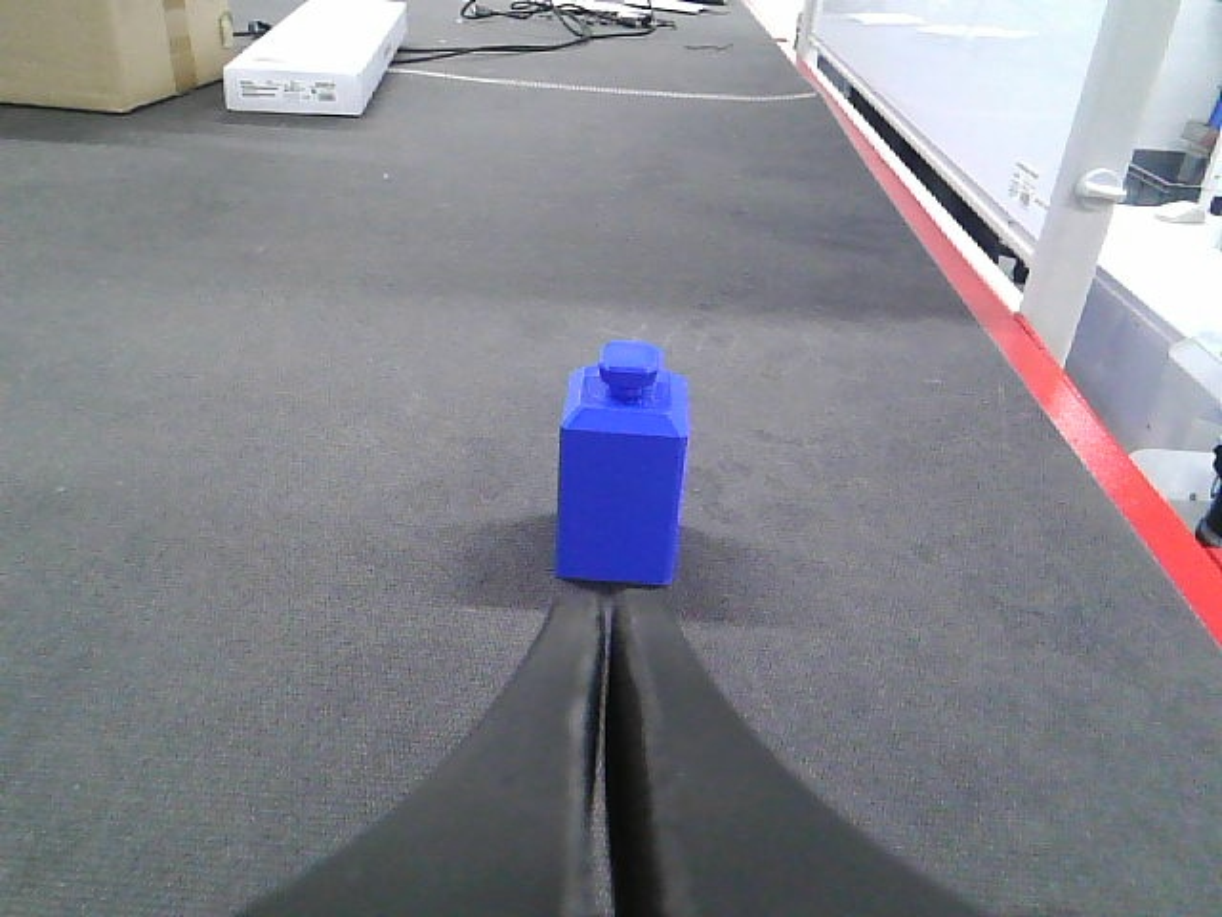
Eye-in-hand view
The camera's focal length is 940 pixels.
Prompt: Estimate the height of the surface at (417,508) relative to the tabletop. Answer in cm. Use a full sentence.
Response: Measured up from the tabletop, the surface at (417,508) is at 0.0 cm.

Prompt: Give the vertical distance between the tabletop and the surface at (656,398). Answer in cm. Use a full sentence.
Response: Measured up from the tabletop, the surface at (656,398) is at 7.8 cm.

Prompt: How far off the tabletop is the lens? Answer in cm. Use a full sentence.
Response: The lens's height over the tabletop is 24.1 cm.

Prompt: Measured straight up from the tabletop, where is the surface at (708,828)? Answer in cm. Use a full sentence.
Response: Measured up from the tabletop, the surface at (708,828) is at 18.0 cm.

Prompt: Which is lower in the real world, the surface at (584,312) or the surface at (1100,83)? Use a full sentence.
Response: The one that's lower is the surface at (584,312).

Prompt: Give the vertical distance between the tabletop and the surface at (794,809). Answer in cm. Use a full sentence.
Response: The surface at (794,809) is 17.9 cm above the tabletop.

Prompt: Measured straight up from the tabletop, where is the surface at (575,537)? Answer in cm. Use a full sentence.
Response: Measured up from the tabletop, the surface at (575,537) is at 2.3 cm.

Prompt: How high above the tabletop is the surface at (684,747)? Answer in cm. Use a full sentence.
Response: Measured up from the tabletop, the surface at (684,747) is at 17.5 cm.

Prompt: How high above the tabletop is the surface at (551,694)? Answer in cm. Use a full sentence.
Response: Relative to the tabletop, the height of the surface at (551,694) is 17.2 cm.

